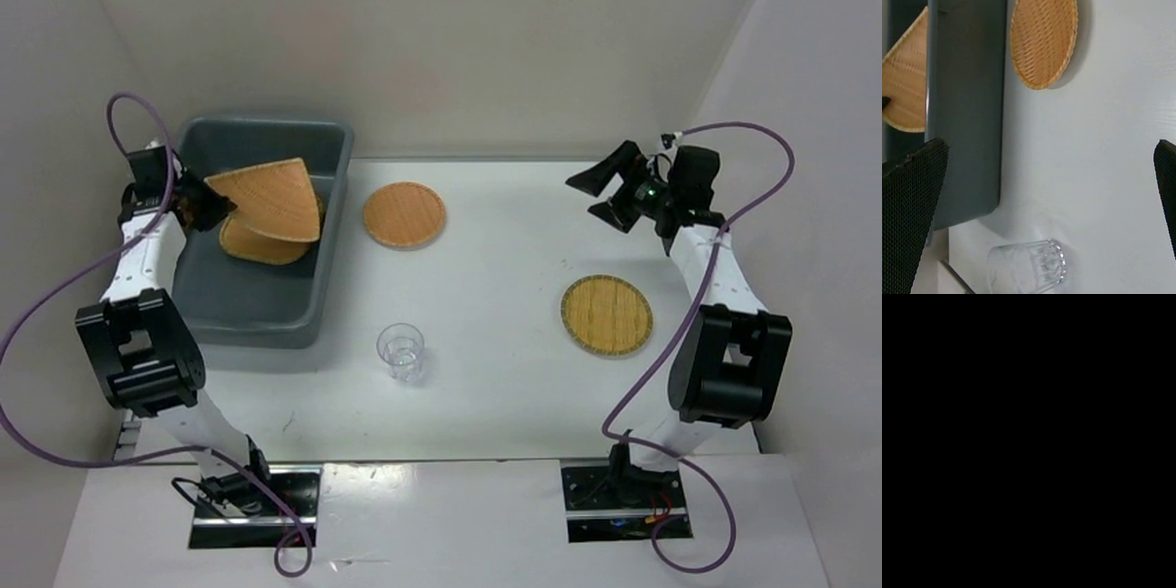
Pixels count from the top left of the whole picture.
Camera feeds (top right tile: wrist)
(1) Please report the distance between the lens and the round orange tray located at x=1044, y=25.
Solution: 533mm.
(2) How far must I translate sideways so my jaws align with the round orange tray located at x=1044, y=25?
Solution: 26mm to the left.
